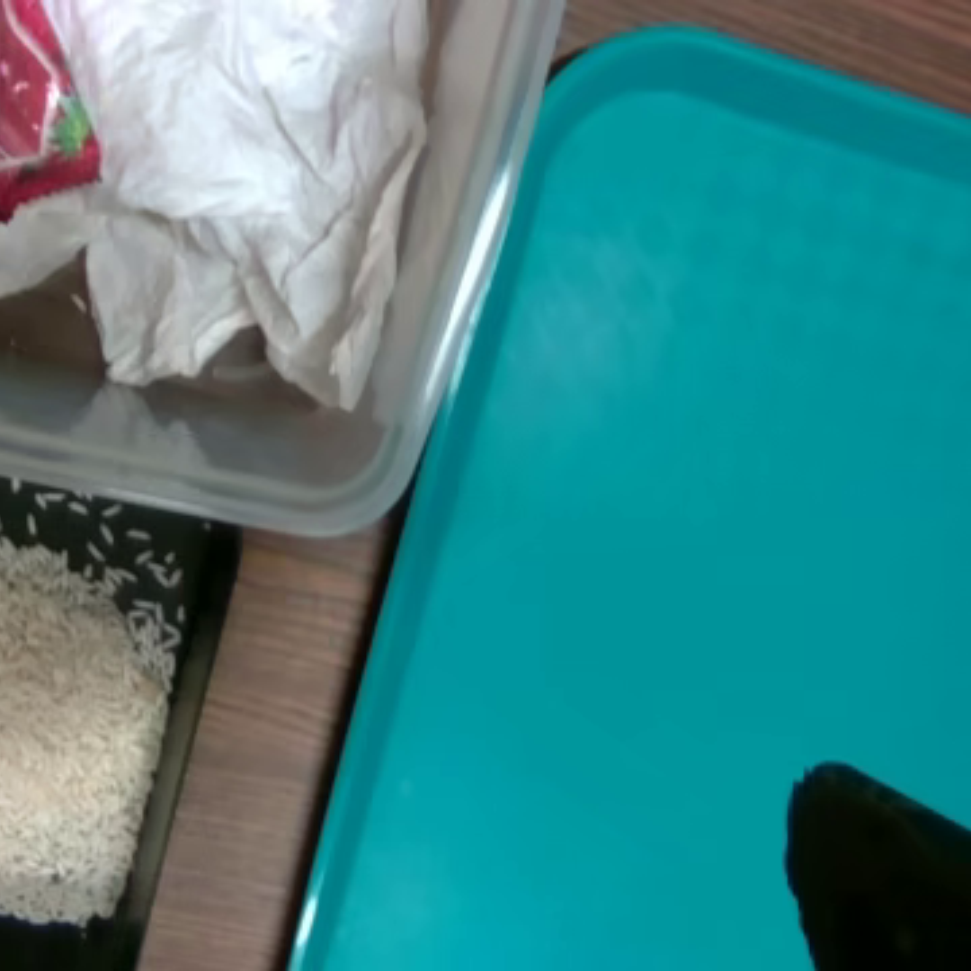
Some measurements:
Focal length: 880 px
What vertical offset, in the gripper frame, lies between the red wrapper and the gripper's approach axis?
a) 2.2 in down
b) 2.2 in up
b)
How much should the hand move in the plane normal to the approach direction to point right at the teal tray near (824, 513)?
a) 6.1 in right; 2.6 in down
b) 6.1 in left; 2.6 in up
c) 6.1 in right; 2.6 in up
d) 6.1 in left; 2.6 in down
a)
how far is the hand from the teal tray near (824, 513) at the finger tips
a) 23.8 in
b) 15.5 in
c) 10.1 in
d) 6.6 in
c)
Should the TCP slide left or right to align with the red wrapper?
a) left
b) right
a)
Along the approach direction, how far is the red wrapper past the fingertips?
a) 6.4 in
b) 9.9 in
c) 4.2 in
a)
